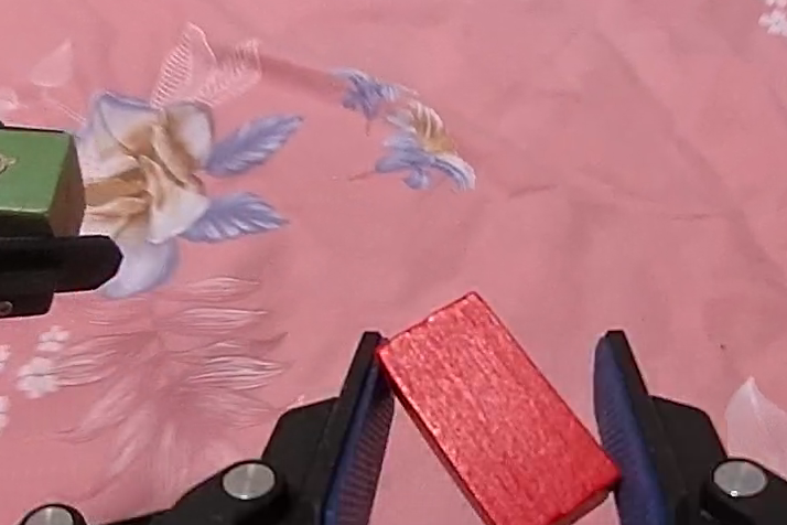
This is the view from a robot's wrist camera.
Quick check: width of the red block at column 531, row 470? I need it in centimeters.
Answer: 2.0 cm.
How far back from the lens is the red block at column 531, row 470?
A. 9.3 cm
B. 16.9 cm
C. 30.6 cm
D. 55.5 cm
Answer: A
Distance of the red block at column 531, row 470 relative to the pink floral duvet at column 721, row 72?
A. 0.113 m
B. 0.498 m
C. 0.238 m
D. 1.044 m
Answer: B
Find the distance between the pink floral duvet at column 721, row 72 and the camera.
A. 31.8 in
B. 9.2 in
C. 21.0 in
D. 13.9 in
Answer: C
